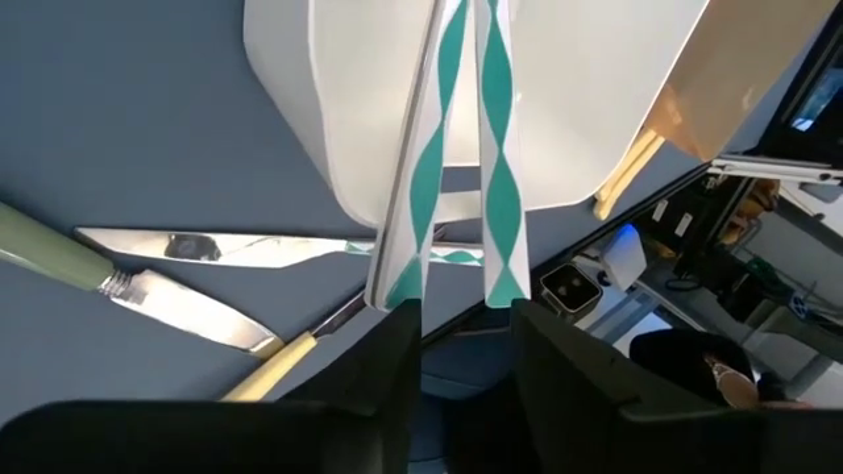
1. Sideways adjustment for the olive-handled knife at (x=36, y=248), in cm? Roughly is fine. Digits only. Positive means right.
-14
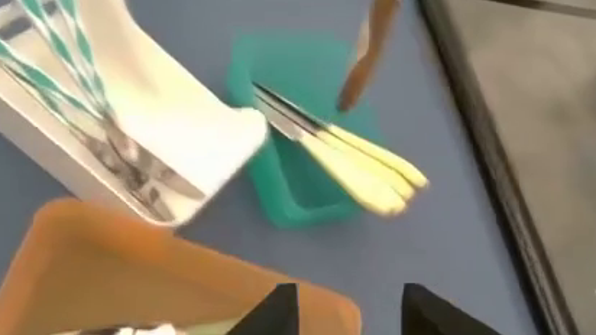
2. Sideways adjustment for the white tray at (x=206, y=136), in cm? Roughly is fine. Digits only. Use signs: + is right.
-10
